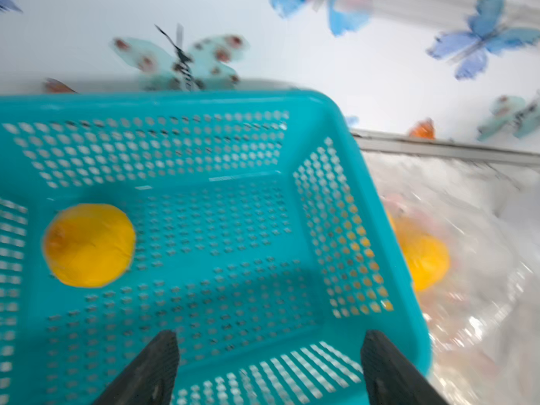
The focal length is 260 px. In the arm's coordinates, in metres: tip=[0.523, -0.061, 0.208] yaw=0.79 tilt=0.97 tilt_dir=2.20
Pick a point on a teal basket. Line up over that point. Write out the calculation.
Teal basket: pixel (267, 268)
Where the gripper would land: (222, 339)
Error right in the picture ≈ 0.046 m
Error up in the picture ≈ 0.068 m
Picture right, in the arm's axes = (cos(yaw), sin(yaw)) = (cos(0.79), sin(0.79)) = (0.704, 0.710)
Picture up, in the arm's axes = (-sin(yaw), cos(yaw)) = (-0.710, 0.704)
Move = error right · picture right + error up · picture up = 0.046 · (0.704, 0.710) + 0.068 · (-0.710, 0.704) = (-0.016, 0.081) m
Goal = tip + move = (0.523, -0.061) + (-0.016, 0.081) = (0.507, 0.020) m
Length of the move = √((-0.016)² + 0.081²) = 0.083 m
Already lined up (within 0.02 m)? 0.083 ≥ 0.02, so no
